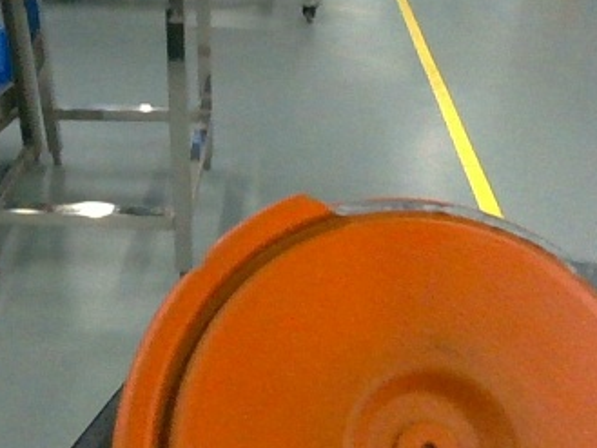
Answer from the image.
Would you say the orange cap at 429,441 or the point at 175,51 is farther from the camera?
The point at 175,51
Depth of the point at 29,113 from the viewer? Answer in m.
2.097 meters
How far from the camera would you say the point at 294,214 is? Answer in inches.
2.9 inches
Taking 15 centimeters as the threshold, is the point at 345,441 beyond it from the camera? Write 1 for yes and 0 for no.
0
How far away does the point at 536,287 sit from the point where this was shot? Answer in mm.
74 millimeters
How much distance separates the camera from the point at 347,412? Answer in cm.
7.4 centimeters
